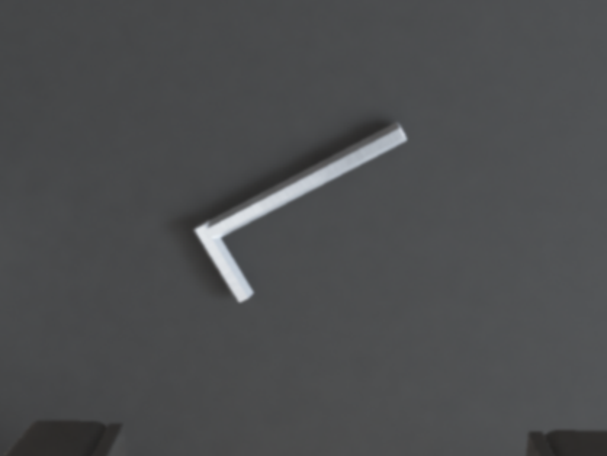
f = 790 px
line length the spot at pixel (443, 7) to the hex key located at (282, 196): 5.3 cm
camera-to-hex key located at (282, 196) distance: 17.4 cm
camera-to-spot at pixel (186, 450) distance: 20.0 cm
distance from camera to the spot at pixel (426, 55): 16.7 cm
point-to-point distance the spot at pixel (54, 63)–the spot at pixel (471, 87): 9.1 cm
